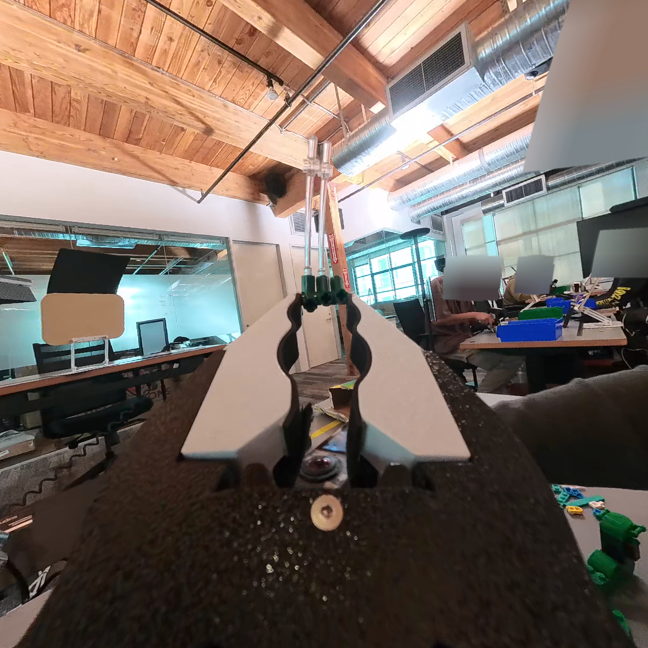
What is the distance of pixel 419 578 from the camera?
1.66 inches

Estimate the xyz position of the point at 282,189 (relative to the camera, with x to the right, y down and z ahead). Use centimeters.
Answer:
(-69.9, -225.1, 456.1)

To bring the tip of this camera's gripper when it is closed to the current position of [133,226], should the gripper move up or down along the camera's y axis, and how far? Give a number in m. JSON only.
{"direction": "up", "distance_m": 1.197}

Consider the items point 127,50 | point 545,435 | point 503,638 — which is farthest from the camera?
point 127,50

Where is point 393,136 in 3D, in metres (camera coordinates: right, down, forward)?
(0.688, -1.850, 2.682)

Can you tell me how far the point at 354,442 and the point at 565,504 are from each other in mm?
427

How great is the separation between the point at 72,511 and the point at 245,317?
162.02 inches

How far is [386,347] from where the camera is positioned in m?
0.10

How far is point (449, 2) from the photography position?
231.7cm

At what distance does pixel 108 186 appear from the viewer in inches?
127.59

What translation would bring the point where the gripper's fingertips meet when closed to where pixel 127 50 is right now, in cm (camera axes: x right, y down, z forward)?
(-166.6, -230.1, 214.7)

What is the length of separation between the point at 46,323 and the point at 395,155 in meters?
5.04

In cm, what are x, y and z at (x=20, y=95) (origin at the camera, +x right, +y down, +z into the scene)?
(-283.5, -213.8, 253.9)

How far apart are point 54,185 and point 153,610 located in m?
4.33

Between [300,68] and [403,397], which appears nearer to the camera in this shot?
[403,397]

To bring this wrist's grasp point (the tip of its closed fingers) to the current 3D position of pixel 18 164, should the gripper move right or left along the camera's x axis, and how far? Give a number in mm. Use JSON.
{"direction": "left", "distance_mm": 3076}

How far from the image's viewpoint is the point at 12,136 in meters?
2.67

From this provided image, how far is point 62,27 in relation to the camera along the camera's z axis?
2.05m

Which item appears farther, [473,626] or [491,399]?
[491,399]

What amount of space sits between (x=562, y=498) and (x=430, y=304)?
1.90 m

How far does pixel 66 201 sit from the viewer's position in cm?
297.5

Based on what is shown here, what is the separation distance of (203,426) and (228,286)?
178.05 inches

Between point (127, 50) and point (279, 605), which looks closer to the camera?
point (279, 605)

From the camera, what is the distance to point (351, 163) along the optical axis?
3.04 meters

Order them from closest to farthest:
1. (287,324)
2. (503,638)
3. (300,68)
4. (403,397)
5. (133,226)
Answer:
(503,638)
(403,397)
(287,324)
(300,68)
(133,226)

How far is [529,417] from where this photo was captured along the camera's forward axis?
24.1 centimetres

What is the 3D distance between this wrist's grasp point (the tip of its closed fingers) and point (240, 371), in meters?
0.08
